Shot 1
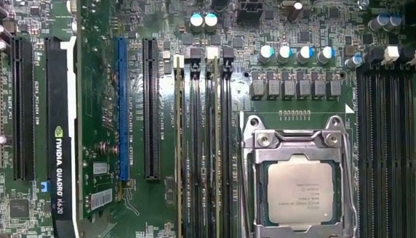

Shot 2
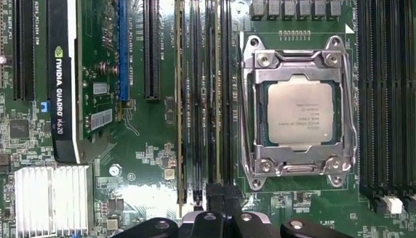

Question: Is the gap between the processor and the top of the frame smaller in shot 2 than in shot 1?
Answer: Yes

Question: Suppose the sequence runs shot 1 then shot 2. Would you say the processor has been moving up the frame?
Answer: Yes

